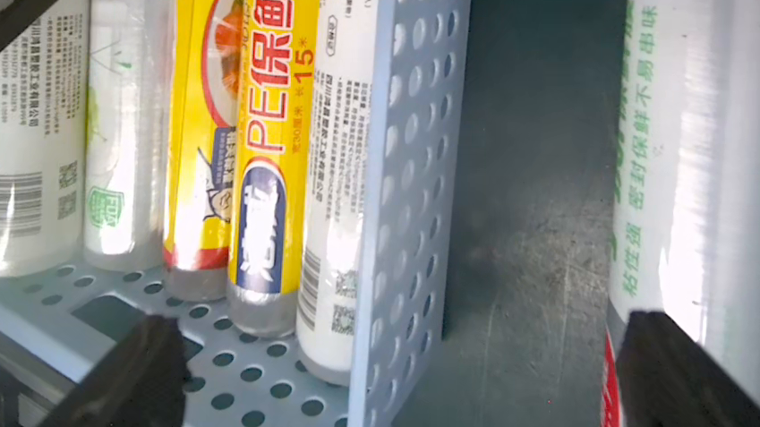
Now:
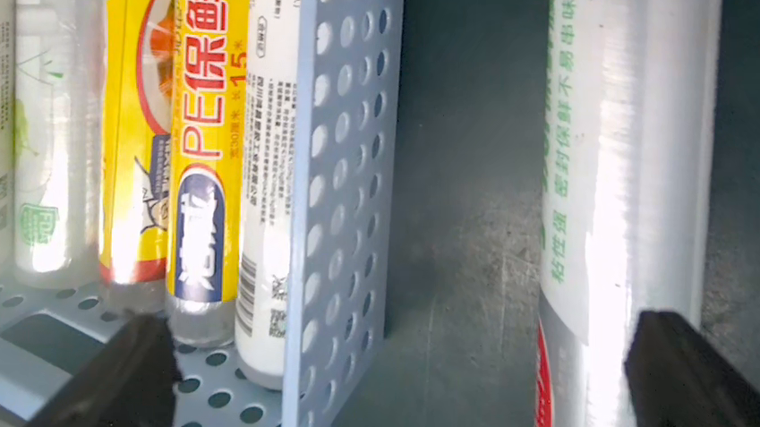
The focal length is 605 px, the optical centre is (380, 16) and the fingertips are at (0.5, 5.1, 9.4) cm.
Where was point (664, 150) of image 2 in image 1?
[747, 165]
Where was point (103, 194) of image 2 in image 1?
[168, 183]
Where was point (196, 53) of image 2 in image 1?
[262, 48]
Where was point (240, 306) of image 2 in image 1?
[302, 299]
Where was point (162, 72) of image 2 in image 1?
[226, 66]
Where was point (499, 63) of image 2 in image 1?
[567, 68]
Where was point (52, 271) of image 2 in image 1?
[118, 254]
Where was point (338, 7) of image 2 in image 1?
[412, 9]
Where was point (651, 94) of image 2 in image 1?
[734, 107]
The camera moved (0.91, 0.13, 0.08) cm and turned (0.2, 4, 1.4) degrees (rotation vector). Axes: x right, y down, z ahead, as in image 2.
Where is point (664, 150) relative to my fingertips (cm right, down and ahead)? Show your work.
Same point in image 1: (747, 165)
Lens distortion: small
Corrected for the turn = (747, 165) rotated by (-0.2, -4, -1.4) degrees = (695, 153)
Parallax in x = 695 − 664 = 31 px
Pixels from centre = 695 − 380 = 315 px
Depth = (focal length × move right − pixels from centre × move ahead) ÷ parallax = (605 × 0.91 − 315 × 0.08) ÷ 31 = (550.55 − 25.2) ÷ 31 = 525.35 ÷ 31 = 16.9 cm
Right of the camera ≈ 8.0 cm
Down from the camera ≈ 3.5 cm
Offset = (right, down, depth) − fingertips = (8.0, 3.5, 16.9) − (0.5, 5.1, 9.4) = (7.5, -1.6, 7.5) cm
Between the fingers? no
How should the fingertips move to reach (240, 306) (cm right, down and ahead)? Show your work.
Same point in image 1: (302, 299)
Lens distortion: small
Corrected for the turn = (302, 299) rotated by (-0.2, -4, -1.4) degrees = (266, 307)
Parallax in x = 266 − 240 = 26 px
Pixels from centre = 266 − 380 = -114 px
Depth = (focal length × move right − pixels from centre × move ahead) ÷ parallax = (605 × 0.91 − (-114) × 0.08) ÷ 26 = (550.55 − (-9.12)) ÷ 26 = 559.67 ÷ 26 = 21.5 cm
Right of the camera ≈ -5.0 cm
Down from the camera ≈ 9.7 cm
Offset = (right, down, depth) − fingertips = (-5.0, 9.7, 21.5) − (0.5, 5.1, 9.4) = (-5.5, 4.6, 12.1) cm
Between the fingers? no
